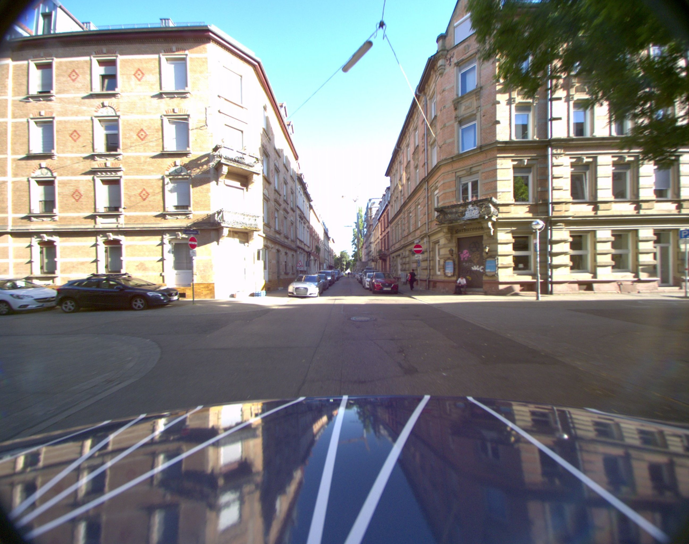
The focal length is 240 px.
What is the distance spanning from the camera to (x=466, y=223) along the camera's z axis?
13856mm

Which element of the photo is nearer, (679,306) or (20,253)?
(679,306)

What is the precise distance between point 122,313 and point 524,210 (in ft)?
66.1

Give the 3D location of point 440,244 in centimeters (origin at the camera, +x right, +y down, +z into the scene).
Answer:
(630, -200, 1609)

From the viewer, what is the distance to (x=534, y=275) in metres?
13.3

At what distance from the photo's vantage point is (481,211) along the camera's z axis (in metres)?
13.9

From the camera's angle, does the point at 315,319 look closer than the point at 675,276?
Yes

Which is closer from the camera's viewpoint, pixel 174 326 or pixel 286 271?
pixel 174 326

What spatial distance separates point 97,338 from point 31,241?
13.7 m

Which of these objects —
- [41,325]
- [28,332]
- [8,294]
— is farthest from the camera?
[8,294]

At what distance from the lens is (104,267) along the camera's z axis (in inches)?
540

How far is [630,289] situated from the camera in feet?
42.7

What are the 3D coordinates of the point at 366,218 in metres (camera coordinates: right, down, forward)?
(6.09, -16.04, 69.39)

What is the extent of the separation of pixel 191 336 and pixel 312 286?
868cm

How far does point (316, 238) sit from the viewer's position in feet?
146

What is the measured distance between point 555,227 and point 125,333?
1907cm

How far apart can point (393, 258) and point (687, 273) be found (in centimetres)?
2387

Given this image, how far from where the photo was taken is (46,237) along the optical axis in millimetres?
13480

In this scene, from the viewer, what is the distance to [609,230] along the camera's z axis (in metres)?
13.1

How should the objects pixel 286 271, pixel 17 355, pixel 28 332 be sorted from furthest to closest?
pixel 286 271
pixel 28 332
pixel 17 355

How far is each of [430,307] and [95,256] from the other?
1796 cm

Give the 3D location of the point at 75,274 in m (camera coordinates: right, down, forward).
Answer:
(-15.21, -0.01, 13.58)

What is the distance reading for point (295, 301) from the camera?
1392 cm
